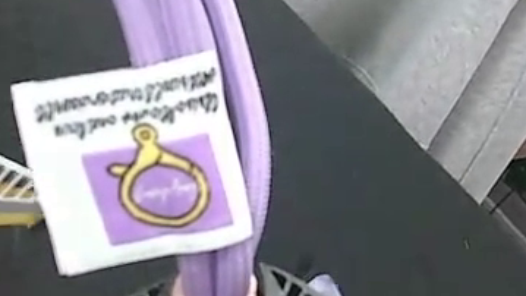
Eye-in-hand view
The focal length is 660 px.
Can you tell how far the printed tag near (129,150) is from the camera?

9.9 centimetres.

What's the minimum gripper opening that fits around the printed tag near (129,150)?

3.0 centimetres.

